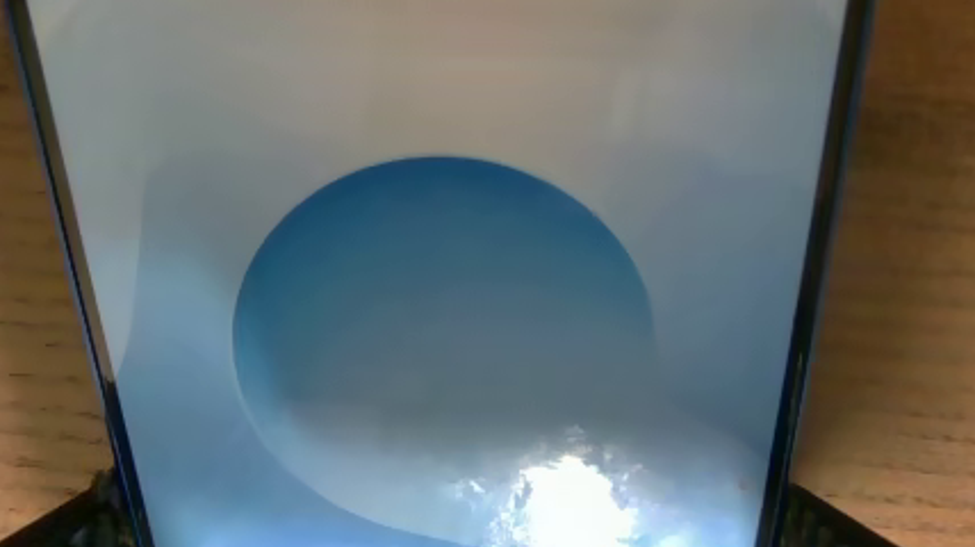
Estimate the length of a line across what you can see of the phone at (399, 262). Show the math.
Real size: about 7.4 cm
Endpoints: (69, 262), (823, 262)
Apparent size = 823 - 69 = 754 px
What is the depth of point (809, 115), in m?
0.066
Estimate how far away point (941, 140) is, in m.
0.076
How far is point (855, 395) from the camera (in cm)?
8.8
